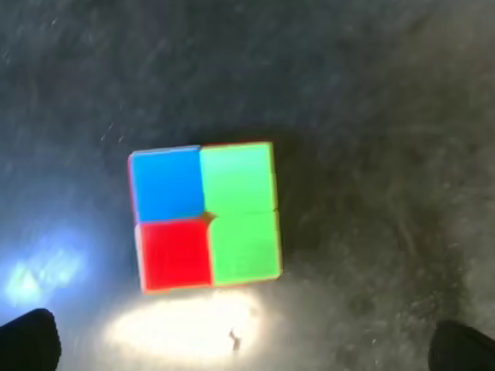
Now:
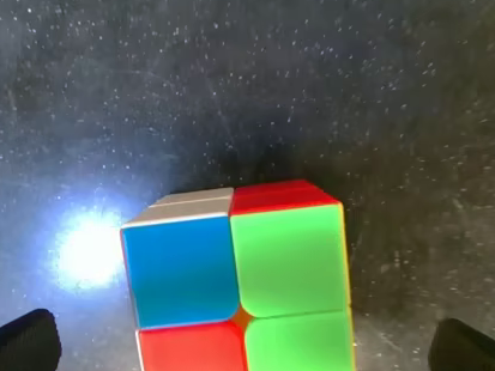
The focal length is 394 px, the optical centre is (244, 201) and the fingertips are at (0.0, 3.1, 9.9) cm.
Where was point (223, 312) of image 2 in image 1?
[193, 212]
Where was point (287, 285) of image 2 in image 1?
[235, 194]
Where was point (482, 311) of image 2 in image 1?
[376, 248]
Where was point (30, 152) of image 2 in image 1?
[47, 125]
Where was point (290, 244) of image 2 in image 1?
[237, 168]
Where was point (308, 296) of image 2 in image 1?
[249, 202]
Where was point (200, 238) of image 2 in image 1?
[180, 164]
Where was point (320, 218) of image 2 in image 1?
[255, 152]
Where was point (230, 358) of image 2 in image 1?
[198, 243]
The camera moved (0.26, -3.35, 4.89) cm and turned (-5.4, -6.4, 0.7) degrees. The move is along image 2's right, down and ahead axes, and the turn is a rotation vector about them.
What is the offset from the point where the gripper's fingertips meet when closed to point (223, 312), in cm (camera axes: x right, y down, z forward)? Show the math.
In image 1: (193, 212)
Lens distortion: small
With the camera's turn undone = (193, 212) rotated by (5.4, 6.4, -0.7) degrees = (237, 175)
Disparity in y = 175 − 312 = -137 px
Pixels from centre = 175 − 201 = -26 px
Depth = (focal length × move down − pixels from centre × move ahead) / disparity = (394 × (-3.35) − (-26) × 4.89) / (-137) = (-1319.9 − (-127.14)) / (-137) = -1192.76 / (-137) = 8.7 cm
Right of the camera = (x − centre x) × depth / focal length = (223 − 244) × 8.7 / 394 = -0.5 cm
Down from the camera = (y − centre y) × depth / focal length = (312 − 201) × 8.7 / 394 = 2.5 cm
From the fingertips = (right, down, depth) − fingertips = (-0.5, 2.5, 8.7) − (0.0, 3.1, 9.9) = (-0.5, -0.6, -1.2) cm
If I closed now, would that point be between the fingertips? maybe
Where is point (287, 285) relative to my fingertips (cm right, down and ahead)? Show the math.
In image 1: (235, 194)
Lens distortion: small
With the camera's turn undone = (235, 194) rotated by (5.4, 6.4, -0.7) degrees = (279, 156)
Disparity in y = 156 − 285 = -129 px
Pixels from centre = 156 − 201 = -45 px
Depth = (focal length × move down − pixels from centre × move ahead) / disparity = (394 × (-3.35) − (-45) × 4.89) / (-129) = (-1319.9 − (-220.05)) / (-129) = -1099.85 / (-129) = 8.5 cm
Right of the camera = (x − centre x) × depth / focal length = (287 − 244) × 8.5 / 394 = 0.9 cm
Down from the camera = (y − centre y) × depth / focal length = (285 − 201) × 8.5 / 394 = 1.8 cm
From the fingertips = (right, down, depth) − fingertips = (0.9, 1.8, 8.5) − (0.0, 3.1, 9.9) = (0.9, -1.3, -1.4) cm
If I closed now, would that point be between the fingertips? maybe
